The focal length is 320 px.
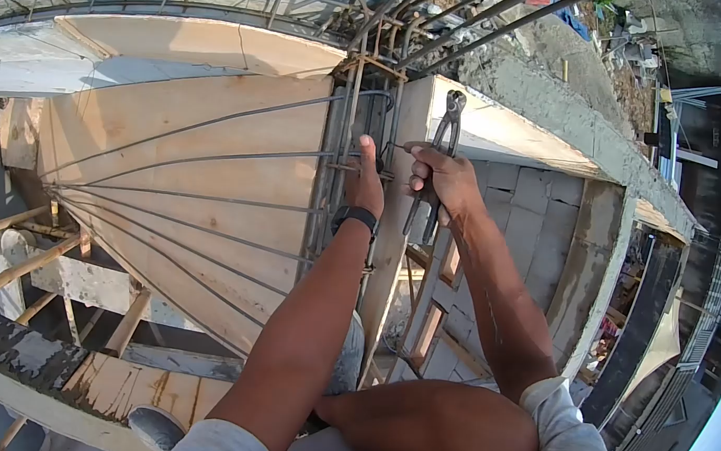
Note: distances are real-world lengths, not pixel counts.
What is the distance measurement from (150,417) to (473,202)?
2.189ft

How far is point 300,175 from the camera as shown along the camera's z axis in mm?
635

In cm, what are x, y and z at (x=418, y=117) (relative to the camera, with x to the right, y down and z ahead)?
(10.1, -17.4, 50.6)

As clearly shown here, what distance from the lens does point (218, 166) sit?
0.724 m

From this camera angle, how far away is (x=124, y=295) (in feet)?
4.827

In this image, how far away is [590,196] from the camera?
2.909ft

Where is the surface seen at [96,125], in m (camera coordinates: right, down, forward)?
(-1.143, -0.436, 1.009)

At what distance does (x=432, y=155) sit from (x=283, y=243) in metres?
0.386

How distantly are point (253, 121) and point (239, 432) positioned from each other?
63.6cm

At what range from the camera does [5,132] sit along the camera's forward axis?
4.702 ft

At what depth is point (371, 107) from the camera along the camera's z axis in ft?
1.998

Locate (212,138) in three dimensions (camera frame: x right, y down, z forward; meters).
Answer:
(-0.371, -0.222, 0.733)

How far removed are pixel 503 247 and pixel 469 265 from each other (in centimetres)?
5.0

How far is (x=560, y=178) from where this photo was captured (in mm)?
1019

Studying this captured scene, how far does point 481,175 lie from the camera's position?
1489mm

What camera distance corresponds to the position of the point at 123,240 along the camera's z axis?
37.77 inches
